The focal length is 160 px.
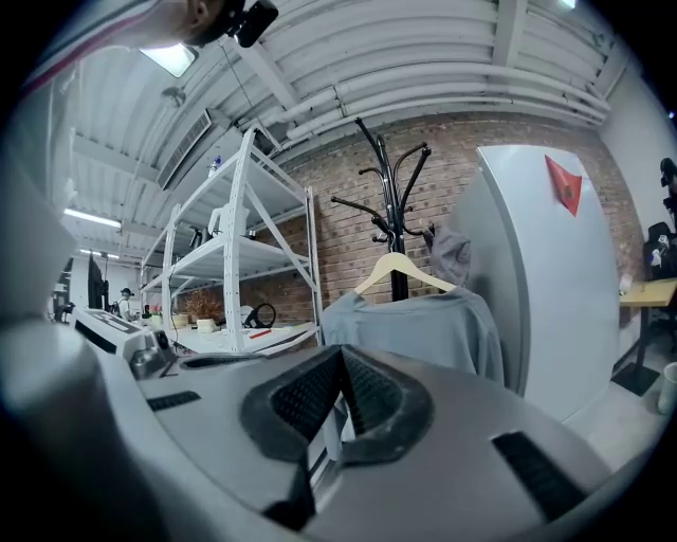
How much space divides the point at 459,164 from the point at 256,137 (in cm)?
184.8

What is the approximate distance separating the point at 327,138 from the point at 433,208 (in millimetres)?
1160

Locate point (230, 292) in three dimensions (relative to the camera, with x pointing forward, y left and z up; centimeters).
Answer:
(46.6, 36.6, -7.9)

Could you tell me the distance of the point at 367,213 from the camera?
104.1cm

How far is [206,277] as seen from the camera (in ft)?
3.651

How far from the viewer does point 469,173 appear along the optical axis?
2.658 ft

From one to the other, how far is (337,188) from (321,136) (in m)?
0.719

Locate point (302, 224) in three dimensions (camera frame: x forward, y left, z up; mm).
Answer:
(1215, 302, 346)

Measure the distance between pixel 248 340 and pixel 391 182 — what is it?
2.702 ft

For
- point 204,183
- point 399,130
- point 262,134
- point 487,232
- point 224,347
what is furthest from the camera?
point 262,134

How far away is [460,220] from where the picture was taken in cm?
56.0

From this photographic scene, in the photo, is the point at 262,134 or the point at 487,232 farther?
the point at 262,134

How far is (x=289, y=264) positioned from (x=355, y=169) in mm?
867

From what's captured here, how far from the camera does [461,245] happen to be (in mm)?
370

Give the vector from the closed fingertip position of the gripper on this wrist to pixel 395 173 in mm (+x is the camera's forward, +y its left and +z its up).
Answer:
(386, -198, 387)

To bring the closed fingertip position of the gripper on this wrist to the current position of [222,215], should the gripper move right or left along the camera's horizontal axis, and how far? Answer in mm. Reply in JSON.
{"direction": "left", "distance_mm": 622}

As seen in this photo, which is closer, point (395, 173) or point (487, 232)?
point (487, 232)

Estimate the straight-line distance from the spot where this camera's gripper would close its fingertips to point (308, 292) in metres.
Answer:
1.060

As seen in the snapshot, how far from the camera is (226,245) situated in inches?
19.51

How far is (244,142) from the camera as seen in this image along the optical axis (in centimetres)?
57.7

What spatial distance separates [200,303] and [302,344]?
2.387 feet

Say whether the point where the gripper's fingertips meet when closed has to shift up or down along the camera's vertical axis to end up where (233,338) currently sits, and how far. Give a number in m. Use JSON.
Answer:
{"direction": "down", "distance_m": 0.171}

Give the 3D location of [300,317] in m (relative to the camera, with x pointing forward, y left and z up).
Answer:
(1.136, 0.292, -0.357)

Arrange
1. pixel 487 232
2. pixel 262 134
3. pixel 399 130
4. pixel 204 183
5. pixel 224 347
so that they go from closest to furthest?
pixel 487 232, pixel 224 347, pixel 204 183, pixel 399 130, pixel 262 134

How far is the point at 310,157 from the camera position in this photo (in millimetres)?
1291

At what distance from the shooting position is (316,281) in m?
1.008
